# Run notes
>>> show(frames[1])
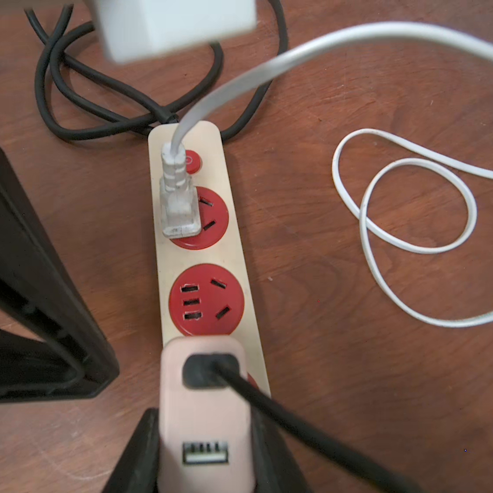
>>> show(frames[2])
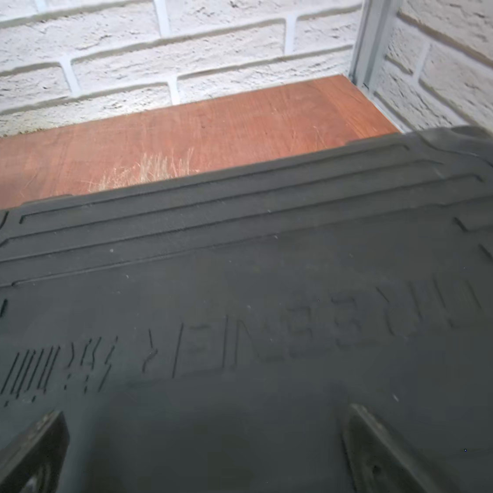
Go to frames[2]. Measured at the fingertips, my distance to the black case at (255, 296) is 5.5 cm.
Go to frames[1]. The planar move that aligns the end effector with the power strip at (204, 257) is 0.3 cm to the left and 2.1 cm up.
